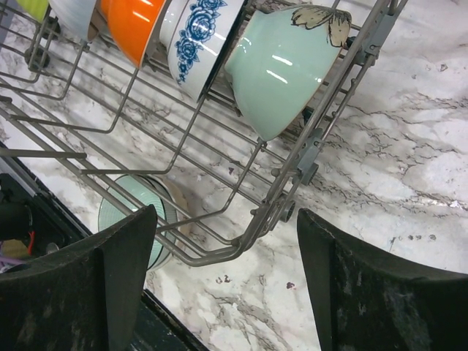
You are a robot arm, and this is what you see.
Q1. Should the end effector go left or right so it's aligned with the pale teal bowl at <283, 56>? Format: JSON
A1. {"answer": "right"}

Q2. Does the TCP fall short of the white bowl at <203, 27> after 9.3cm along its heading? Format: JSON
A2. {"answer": true}

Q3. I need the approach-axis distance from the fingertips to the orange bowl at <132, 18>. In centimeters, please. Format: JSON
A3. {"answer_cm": 20.4}

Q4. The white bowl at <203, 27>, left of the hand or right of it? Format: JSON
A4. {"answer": "left"}

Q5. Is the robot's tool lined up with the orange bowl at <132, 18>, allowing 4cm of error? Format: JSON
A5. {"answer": false}

